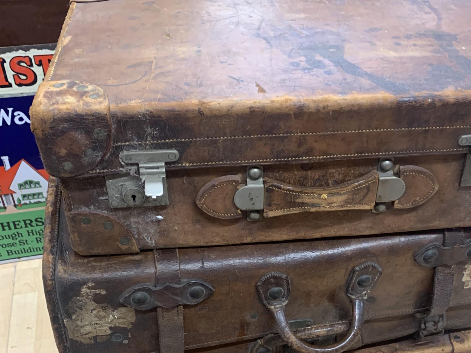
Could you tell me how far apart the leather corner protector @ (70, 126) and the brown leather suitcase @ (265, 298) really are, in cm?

Straight line: 36.0 cm.

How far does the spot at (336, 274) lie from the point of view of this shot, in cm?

Close to 113.4 cm.

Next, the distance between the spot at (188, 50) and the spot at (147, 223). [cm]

Around 25.5 cm.

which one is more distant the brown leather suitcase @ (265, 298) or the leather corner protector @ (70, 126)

It would be the brown leather suitcase.

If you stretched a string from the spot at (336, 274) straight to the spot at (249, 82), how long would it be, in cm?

Roughly 30.4 cm in a straight line.

